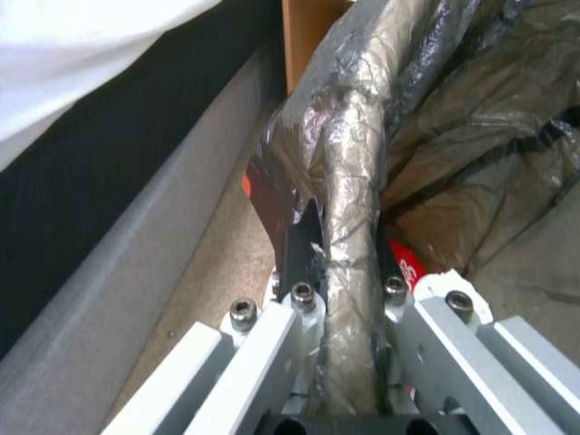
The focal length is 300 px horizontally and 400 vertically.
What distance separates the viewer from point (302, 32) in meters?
0.599

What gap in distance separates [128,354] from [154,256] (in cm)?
12.9

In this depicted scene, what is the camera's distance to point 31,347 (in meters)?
0.329

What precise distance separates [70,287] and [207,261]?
254 millimetres

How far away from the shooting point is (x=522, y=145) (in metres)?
0.209

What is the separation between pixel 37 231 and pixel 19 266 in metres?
0.030

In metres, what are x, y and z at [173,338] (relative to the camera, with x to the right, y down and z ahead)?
(-0.207, 0.156, 0.524)

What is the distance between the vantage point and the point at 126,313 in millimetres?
443

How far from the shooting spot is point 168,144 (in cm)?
45.0

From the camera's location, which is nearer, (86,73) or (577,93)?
(577,93)

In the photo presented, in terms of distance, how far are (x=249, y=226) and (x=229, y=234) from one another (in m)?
0.042

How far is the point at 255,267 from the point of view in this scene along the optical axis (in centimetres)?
57.9

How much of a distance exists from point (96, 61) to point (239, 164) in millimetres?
421

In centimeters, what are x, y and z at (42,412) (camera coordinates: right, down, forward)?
(-29.6, 17.2, 35.1)

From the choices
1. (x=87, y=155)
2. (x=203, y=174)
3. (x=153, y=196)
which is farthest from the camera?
(x=203, y=174)

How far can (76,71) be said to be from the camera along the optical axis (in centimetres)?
27.1

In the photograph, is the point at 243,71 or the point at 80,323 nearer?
the point at 80,323

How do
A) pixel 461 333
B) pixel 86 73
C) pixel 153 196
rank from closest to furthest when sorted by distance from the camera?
pixel 461 333 → pixel 86 73 → pixel 153 196

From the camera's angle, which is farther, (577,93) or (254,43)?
(254,43)

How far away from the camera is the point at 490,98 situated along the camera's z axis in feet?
0.613

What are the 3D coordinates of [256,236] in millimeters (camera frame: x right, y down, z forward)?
(-67, 23, 610)

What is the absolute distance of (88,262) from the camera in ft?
1.226
